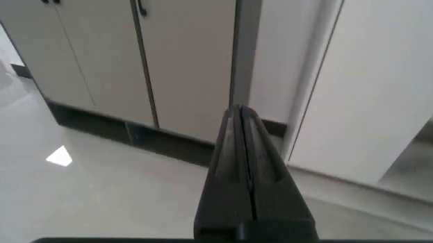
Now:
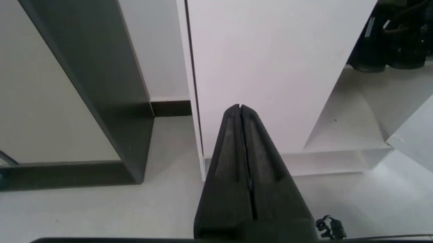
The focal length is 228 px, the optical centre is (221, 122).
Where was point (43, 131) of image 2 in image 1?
[194, 108]
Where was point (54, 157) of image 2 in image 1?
[187, 129]
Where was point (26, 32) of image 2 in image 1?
[227, 48]
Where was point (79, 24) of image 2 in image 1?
[246, 47]
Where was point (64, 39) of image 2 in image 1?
[241, 55]
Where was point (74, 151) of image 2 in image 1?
[203, 128]
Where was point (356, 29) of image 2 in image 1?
out of view
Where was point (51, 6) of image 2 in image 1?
[243, 36]
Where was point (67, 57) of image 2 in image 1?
[238, 66]
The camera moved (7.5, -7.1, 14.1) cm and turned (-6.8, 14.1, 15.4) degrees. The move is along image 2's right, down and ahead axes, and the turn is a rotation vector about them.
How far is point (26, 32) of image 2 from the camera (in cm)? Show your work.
Match in image 1: (227, 48)
Lens distortion: small
Without the rotation = (227, 48) rotated by (6.8, -14.1, -15.4) degrees = (144, 23)
Disparity in x = 144 - 26 = 118 px
Pixels from centre = 144 - 221 = -77 px
Depth = (focal length · move right - pixels from centre · move ahead) / disparity = (228 · 7.5 - (-77) · 14.1) / 118 = (1710 - (-1085.7)) / 118 = 2795.7 / 118 = 23.7 cm
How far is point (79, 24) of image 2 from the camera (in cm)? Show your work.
Match in image 1: (246, 47)
Lens distortion: small
Without the rotation = (246, 47) rotated by (6.8, -14.1, -15.4) degrees = (164, 18)
Disparity in x = 164 - 79 = 85 px
Pixels from centre = 164 - 221 = -57 px
Depth = (focal length · move right - pixels from centre · move ahead) / disparity = (228 · 7.5 - (-57) · 14.1) / 85 = (1710 - (-803.7)) / 85 = 2513.7 / 85 = 29.6 cm
